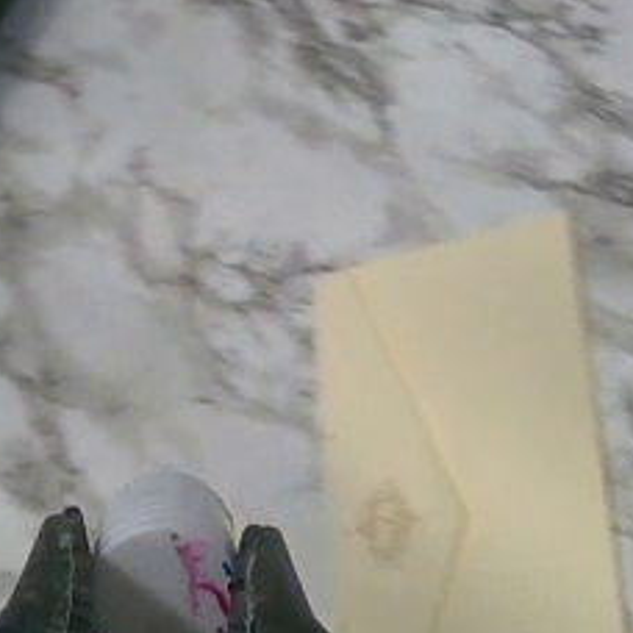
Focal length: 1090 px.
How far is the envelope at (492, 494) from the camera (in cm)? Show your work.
Physical size: about 10.5 cm
Endpoints: (332, 516), (605, 479)
Size in pixels = sqrt((605 - 332)^2 + (516 - 479)^2) = 275 px
Distance = focal length * physical size / size in pixels = 1090 * 10.5 / 275 = 41.6 cm
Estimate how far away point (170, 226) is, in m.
0.521
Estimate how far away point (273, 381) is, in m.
0.466
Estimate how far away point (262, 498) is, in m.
0.455
